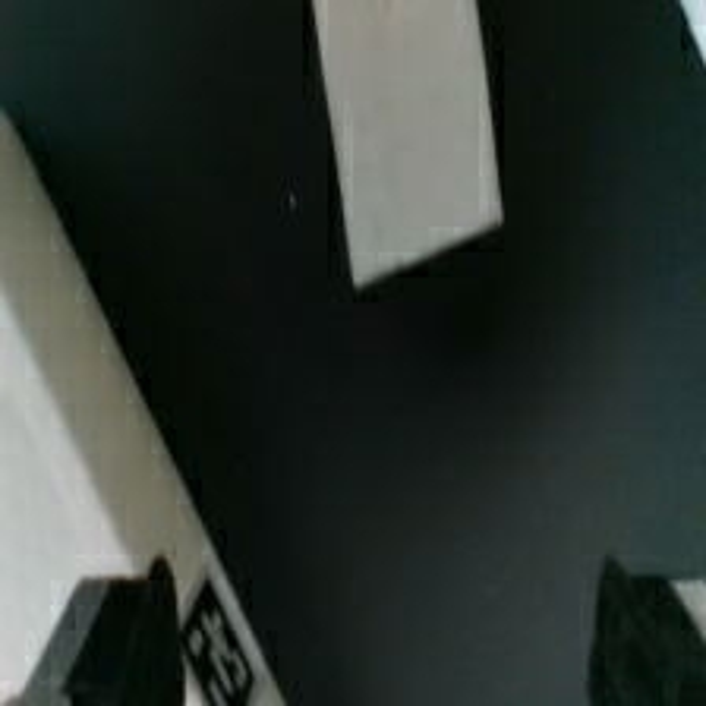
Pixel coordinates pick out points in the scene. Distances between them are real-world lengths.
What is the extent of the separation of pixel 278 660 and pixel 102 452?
0.057m

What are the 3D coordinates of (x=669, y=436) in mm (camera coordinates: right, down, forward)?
(82, 13, 132)

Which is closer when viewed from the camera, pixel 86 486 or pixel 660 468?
pixel 86 486

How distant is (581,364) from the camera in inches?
5.17

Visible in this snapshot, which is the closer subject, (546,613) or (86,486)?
(86,486)

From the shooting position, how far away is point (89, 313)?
0.410 ft

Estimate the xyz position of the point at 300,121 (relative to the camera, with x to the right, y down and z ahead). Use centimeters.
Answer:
(-1.5, -3.3, 12.8)

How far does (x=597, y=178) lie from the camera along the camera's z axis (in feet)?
0.418

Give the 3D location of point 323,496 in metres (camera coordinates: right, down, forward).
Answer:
(-0.010, 0.023, 0.135)

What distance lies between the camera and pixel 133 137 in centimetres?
13.0

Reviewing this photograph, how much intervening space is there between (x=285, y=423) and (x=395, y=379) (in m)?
0.030

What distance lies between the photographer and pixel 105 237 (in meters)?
0.132

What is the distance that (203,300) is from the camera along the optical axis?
0.132 meters

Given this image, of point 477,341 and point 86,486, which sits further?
point 477,341

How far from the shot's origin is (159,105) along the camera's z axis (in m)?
0.129

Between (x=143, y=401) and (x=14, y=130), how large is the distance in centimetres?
5.1

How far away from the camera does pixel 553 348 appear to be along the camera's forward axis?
131 millimetres

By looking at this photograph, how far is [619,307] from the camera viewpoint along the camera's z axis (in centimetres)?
13.0

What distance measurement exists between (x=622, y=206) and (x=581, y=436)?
0.115 feet

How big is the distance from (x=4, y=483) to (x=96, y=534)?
50 mm

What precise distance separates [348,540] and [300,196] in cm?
5.4
